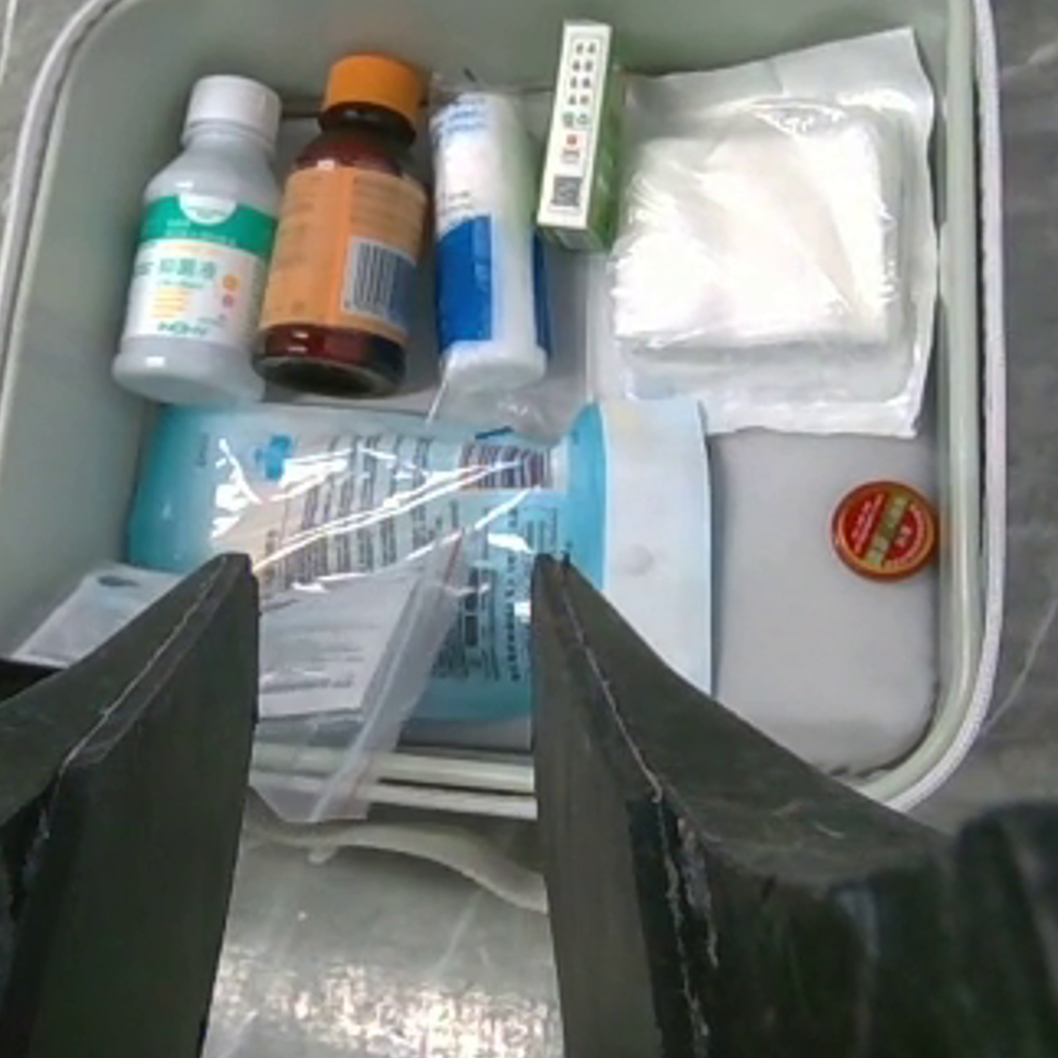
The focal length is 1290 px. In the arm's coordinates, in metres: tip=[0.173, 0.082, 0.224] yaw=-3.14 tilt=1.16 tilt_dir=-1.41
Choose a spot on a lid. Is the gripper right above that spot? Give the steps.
Lid: pixel (224, 103)
Where the gripper would land: (701, 686)
Gap right in the image ≈ -0.131 m
Gap up in the image ≈ 0.177 m
Image right, in the arm's axes = (cos(yaw), sin(yaw)) = (cos(-3.14), sin(-3.14)) = (-1.000, -0.002)
Image up, in the arm's axes = (-sin(yaw), cos(yaw)) = (0.002, -1.000)
Move = gap right * image right + gap up * image up = -0.131 * (-1.000, -0.002) + 0.177 * (0.002, -1.000) = (0.131, -0.177) m
Goal = tip + move = (0.173, 0.082) + (0.131, -0.177) = (0.304, -0.095) m
Length of the move = sqrt(0.131^2 + (-0.177)^2) = 0.220 m
Lined up (within 0.02 m)? 0.220 >= 0.02, so no
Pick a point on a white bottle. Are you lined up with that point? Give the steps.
White bottle: pixel (207, 211)
Where the gripper would land: (701, 686)
Gap right in the image ≈ -0.130 m
Gap up in the image ≈ 0.138 m
Image right, in the arm's axes = (cos(yaw), sin(yaw)) = (cos(-3.14), sin(-3.14)) = (-1.000, -0.002)
Image up, in the arm's axes = (-sin(yaw), cos(yaw)) = (0.002, -1.000)
Move = gap right * image right + gap up * image up = -0.130 * (-1.000, -0.002) + 0.138 * (0.002, -1.000) = (0.130, -0.138) m
Goal = tip + move = (0.173, 0.082) + (0.130, -0.138) = (0.303, -0.056) m
Length of the move = sqrt(0.130^2 + (-0.138)^2) = 0.190 m
Lined up (within 0.02 m)? 0.190 >= 0.02, so no
